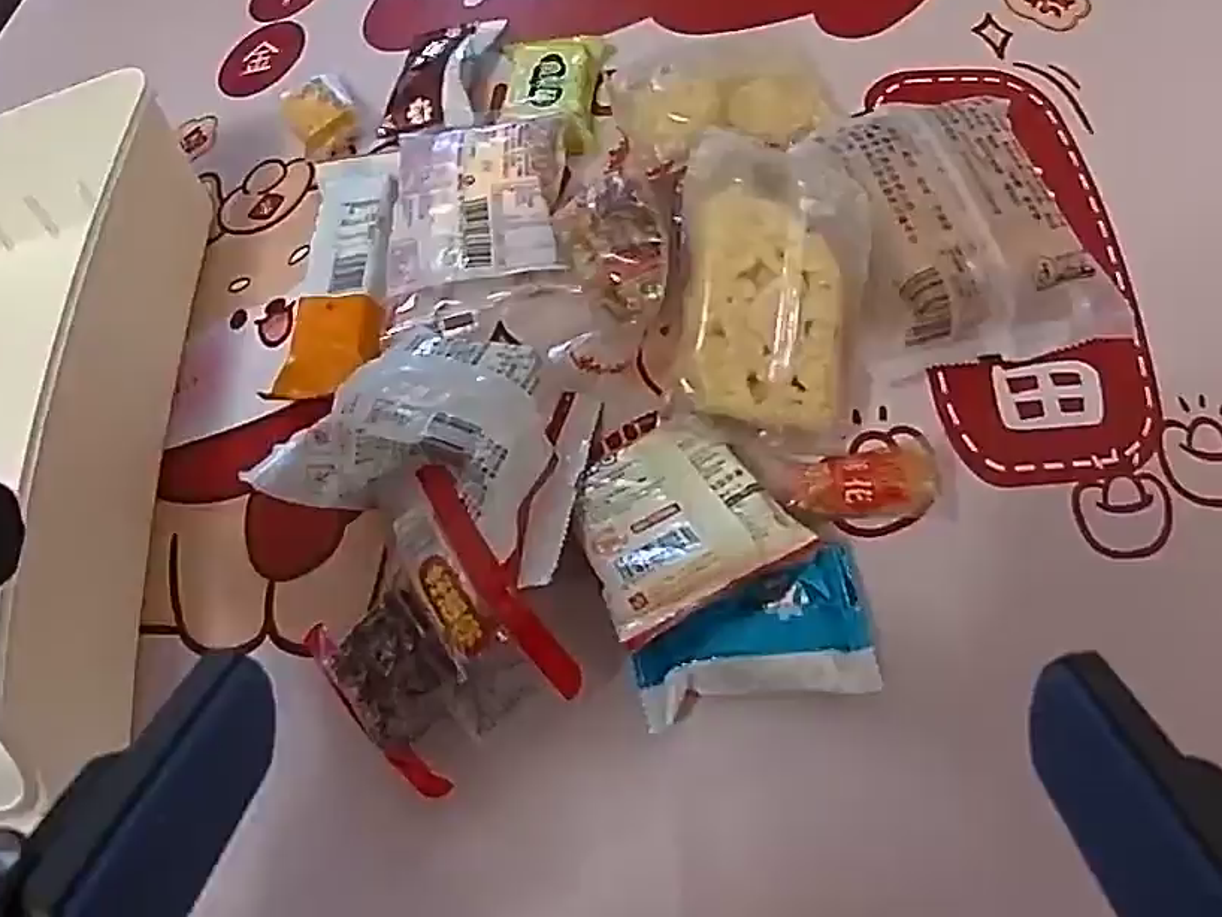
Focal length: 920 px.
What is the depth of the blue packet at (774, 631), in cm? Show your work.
True size: about 7.4 cm
Edges: (633, 658), (866, 614)
Size in the image = sqrt((866 - 633)^2 + (658 - 614)^2) = 237 px
Distance = focal length * true size / size in the image = 920 * 7.4 / 237 = 28.7 cm
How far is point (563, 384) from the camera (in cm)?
31.8
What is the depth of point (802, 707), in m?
0.276
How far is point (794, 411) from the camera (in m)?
0.298
